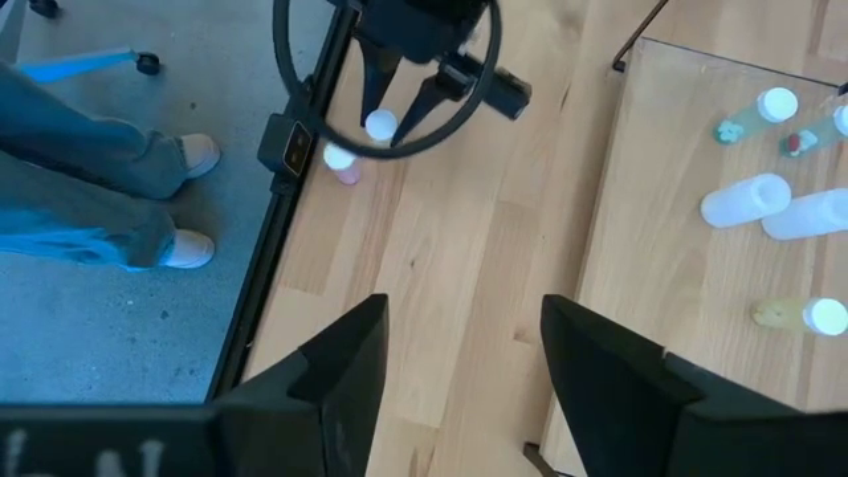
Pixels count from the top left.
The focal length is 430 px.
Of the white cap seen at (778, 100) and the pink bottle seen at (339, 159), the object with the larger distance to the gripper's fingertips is the white cap.
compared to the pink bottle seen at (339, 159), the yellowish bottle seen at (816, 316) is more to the right in this shot.
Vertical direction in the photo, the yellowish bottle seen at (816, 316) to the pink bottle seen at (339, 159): up.
